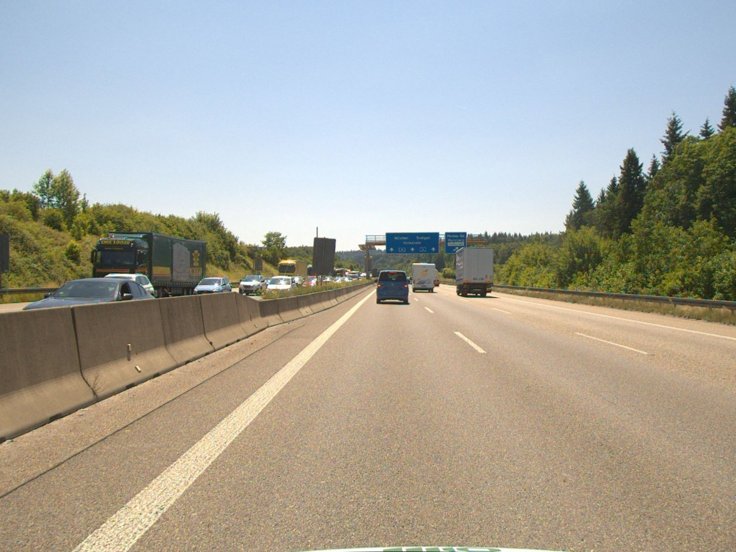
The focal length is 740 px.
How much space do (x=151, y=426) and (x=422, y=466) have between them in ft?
10.5

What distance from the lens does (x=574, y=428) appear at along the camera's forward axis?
301 inches

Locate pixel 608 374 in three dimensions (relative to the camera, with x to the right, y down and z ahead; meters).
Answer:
(3.96, 1.55, 12.09)

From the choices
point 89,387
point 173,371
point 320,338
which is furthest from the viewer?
point 320,338

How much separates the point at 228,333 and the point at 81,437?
9.95m

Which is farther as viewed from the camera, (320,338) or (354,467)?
(320,338)

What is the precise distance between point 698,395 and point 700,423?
6.98ft

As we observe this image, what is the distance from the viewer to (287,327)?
22593mm

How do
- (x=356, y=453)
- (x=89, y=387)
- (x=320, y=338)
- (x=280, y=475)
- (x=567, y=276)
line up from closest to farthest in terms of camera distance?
(x=280, y=475)
(x=356, y=453)
(x=89, y=387)
(x=320, y=338)
(x=567, y=276)

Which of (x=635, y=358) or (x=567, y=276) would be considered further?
(x=567, y=276)

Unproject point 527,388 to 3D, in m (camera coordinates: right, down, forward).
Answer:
(2.26, 1.53, 10.43)

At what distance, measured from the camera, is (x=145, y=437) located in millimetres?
7249

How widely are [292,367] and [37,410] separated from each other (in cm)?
538

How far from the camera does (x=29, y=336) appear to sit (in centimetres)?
806

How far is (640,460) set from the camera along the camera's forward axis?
6.29 m

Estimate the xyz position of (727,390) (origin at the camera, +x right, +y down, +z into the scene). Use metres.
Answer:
(5.08, 1.54, 10.28)

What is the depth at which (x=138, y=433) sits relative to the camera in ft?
24.4

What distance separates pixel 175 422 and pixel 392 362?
248 inches

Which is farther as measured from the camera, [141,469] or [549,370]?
[549,370]

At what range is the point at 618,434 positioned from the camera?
7384 millimetres

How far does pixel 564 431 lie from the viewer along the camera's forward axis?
24.7ft

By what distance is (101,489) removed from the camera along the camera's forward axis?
216 inches

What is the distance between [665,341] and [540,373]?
317 inches
